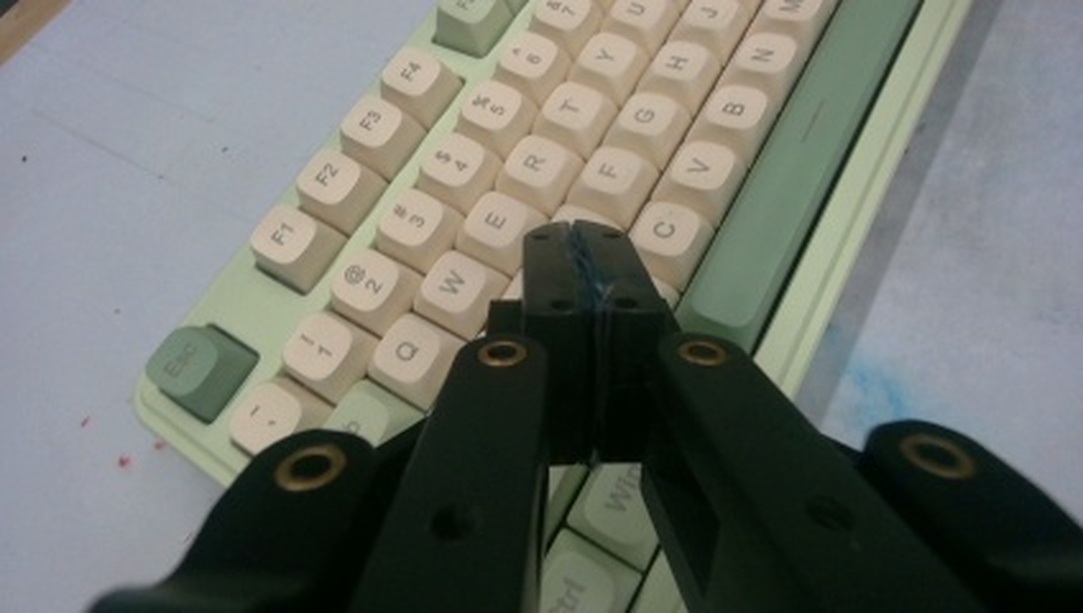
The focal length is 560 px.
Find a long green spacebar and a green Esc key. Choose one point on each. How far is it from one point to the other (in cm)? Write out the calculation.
Long green spacebar: at (742, 274), depth: about 11.9 cm
Green Esc key: at (200, 363), depth: about 12.8 cm
Gap across the image: about 12.4 cm
Depth gap = 12.8 - 11.9 = 0.9 cm
Total distance = sqrt(gap across the image^2 + depth gap^2) = sqrt(12.4^2 + 0.9^2) = 12.4 cm
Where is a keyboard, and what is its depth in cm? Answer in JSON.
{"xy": [698, 121], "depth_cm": 13.8}
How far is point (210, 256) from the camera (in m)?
0.194
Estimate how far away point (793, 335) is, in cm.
11.8
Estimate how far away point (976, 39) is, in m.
0.163
